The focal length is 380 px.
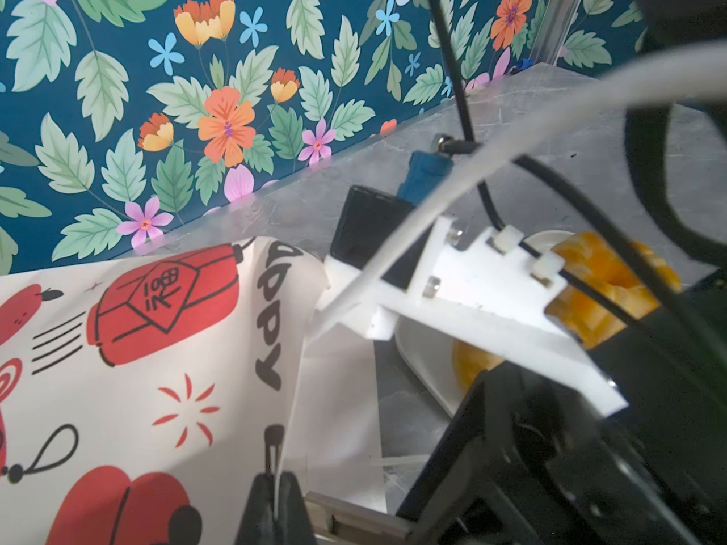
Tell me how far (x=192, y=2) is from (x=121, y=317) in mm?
314

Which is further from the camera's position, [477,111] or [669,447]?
[477,111]

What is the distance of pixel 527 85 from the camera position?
659 millimetres

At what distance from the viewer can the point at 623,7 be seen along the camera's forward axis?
670 millimetres

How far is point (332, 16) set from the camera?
432 mm

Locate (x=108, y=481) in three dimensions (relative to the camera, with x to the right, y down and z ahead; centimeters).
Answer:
(-8.0, 6.2, 10.4)

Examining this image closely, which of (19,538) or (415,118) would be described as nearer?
(19,538)

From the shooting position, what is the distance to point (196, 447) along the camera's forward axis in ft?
0.35

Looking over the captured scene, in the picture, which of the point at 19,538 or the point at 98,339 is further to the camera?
the point at 98,339

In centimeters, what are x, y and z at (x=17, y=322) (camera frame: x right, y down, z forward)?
(-16.7, 2.3, 15.2)

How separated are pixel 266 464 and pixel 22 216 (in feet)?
1.22

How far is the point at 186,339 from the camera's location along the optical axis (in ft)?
0.42

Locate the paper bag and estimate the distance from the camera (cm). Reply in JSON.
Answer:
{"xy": [52, 383], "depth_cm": 12.6}

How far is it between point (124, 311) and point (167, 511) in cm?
7.7

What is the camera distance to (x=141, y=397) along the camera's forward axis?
118mm

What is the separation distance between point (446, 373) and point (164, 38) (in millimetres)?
365

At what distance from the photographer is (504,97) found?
631mm

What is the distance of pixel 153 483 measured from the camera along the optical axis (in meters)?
0.10
